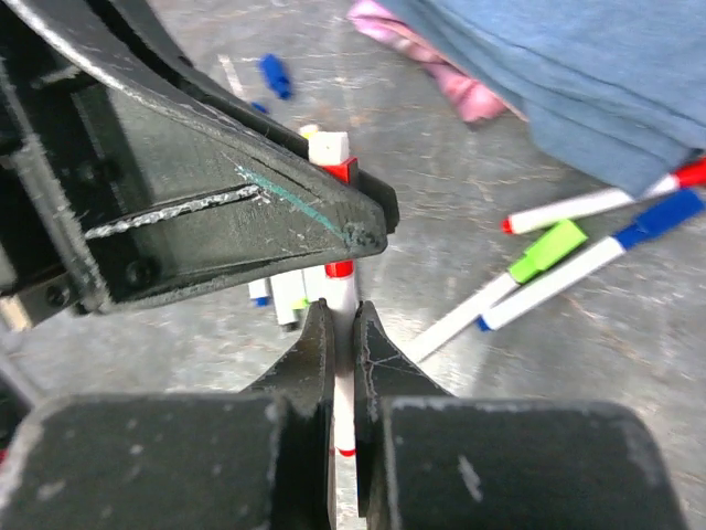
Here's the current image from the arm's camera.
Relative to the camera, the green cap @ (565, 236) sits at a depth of 19 cm.
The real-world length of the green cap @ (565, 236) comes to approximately 3 cm.
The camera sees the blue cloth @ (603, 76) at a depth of 17 cm.
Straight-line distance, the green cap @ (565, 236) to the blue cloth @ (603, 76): 7 cm.
